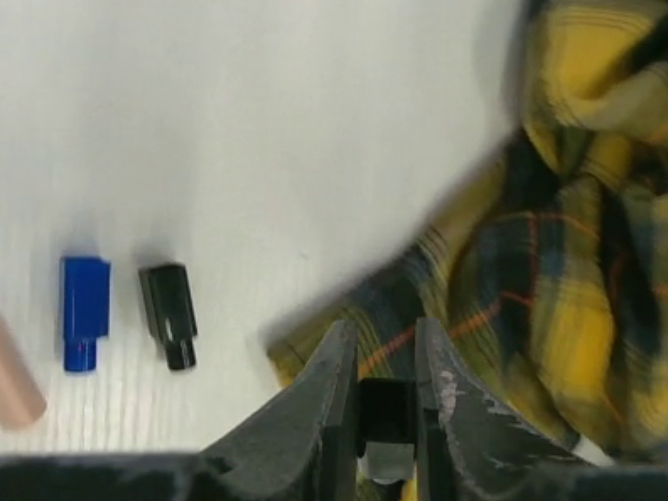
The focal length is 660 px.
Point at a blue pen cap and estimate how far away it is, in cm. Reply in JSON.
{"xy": [85, 274], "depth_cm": 18.4}
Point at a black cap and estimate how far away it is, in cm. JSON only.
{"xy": [167, 292], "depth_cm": 19.9}
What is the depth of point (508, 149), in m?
0.28
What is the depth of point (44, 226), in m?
0.18
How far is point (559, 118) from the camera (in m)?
0.25
